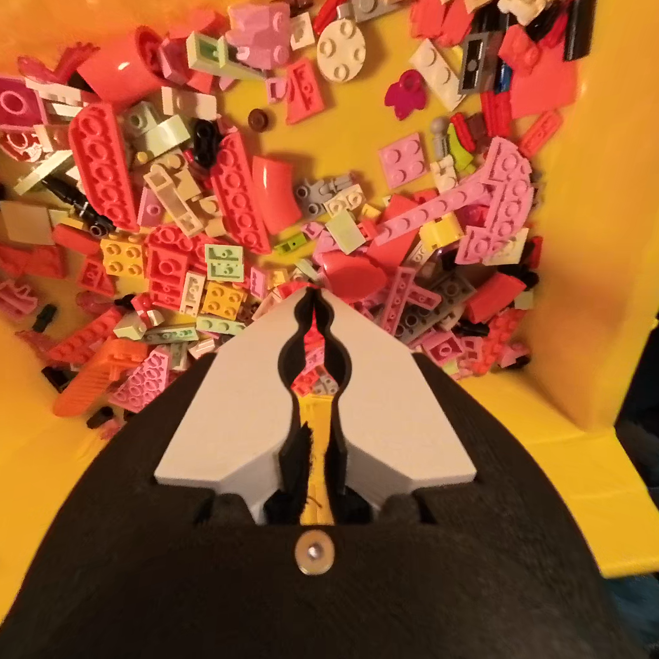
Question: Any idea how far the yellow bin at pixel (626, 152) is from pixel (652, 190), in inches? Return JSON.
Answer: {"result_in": 0.6}

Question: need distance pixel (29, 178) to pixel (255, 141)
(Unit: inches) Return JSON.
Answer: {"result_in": 3.4}

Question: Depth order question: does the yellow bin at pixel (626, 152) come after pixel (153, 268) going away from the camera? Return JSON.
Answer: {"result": false}

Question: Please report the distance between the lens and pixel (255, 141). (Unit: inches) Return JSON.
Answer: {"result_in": 5.0}

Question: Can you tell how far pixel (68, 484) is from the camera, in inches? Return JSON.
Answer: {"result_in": 7.0}

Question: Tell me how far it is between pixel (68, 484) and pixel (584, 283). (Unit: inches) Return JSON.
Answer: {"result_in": 10.7}

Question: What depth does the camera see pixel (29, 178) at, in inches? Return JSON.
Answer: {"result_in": 4.8}

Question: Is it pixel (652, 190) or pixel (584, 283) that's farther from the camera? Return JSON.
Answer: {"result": "pixel (584, 283)"}

